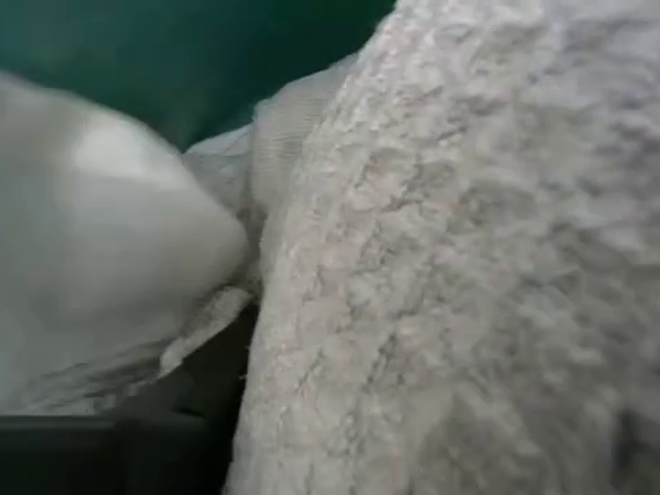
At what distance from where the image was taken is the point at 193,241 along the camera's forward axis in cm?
10.2

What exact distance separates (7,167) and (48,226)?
1.5 cm

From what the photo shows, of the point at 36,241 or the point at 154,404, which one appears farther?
the point at 36,241

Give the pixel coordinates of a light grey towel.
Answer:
(498, 261)

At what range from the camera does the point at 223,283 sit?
0.108 m

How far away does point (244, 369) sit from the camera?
0.235ft

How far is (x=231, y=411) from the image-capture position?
63 mm

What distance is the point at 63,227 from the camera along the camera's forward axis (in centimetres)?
9.3

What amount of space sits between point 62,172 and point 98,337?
0.124 feet

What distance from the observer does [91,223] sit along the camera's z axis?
9.5 cm

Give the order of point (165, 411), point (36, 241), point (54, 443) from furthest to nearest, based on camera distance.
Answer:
point (36, 241), point (165, 411), point (54, 443)

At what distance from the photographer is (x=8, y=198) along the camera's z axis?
3.50 inches

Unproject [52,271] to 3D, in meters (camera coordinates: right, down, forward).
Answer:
(-0.060, 0.005, 0.092)

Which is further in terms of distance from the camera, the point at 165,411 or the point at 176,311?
the point at 176,311

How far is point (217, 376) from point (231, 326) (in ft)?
0.072

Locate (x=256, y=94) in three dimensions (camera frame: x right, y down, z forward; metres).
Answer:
(-0.028, -0.058, 0.166)

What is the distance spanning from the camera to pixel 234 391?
0.066 meters
